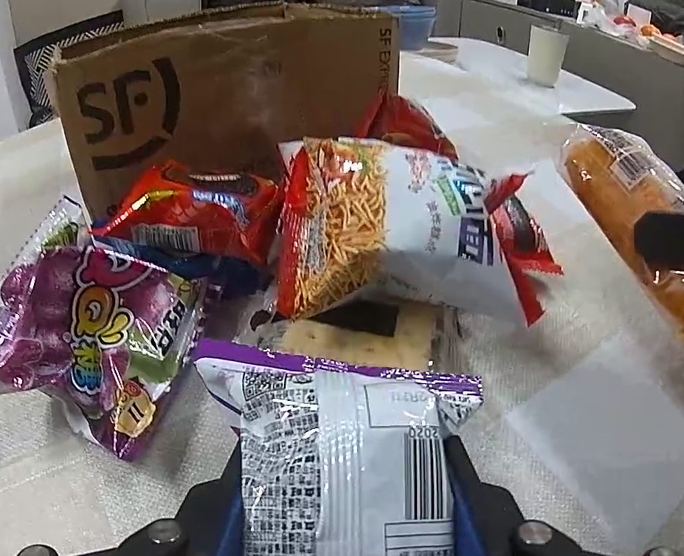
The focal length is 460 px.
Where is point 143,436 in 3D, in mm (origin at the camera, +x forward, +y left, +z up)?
(173, 86, -66)

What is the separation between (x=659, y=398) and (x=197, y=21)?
48.2 cm

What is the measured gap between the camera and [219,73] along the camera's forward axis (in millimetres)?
255

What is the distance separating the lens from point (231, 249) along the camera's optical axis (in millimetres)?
226

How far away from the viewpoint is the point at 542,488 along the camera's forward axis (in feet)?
0.549

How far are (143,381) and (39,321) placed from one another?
0.058 meters

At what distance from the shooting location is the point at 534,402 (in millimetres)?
202

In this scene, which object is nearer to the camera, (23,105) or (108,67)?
(108,67)

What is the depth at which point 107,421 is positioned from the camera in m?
0.173

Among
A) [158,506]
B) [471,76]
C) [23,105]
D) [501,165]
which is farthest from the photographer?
[23,105]

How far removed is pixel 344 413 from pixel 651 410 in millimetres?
197

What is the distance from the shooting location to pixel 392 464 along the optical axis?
91 mm

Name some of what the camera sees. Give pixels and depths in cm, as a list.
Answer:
- red cookie pack (195, 213): 21.0 cm
- open cardboard box (217, 87): 26.0 cm
- cracker pack (357, 331): 21.4 cm
- cup (547, 54): 99.2 cm
- purple candy bag (84, 323): 19.6 cm

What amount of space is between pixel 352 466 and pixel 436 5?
2488mm

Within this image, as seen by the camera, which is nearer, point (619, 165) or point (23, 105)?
point (619, 165)

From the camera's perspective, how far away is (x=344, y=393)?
4.12 inches

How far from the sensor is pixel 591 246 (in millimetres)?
308

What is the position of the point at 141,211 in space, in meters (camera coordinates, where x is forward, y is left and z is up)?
(0.207, 0.098, 0.034)
